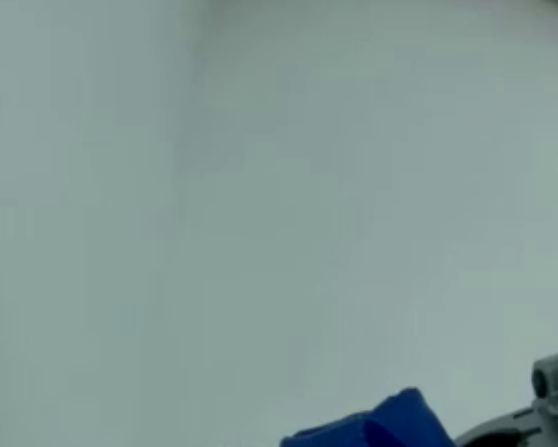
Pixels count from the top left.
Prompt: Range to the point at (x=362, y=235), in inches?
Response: About 35.8 inches from the camera.

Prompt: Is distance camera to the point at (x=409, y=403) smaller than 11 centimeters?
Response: nope

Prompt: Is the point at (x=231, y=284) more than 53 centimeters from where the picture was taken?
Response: yep

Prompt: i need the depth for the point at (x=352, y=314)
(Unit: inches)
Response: Looks like 34.0 inches.

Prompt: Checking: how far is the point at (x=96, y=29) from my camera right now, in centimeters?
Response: 54.2 centimeters from the camera.

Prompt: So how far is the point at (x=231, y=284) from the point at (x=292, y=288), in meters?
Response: 0.183 meters

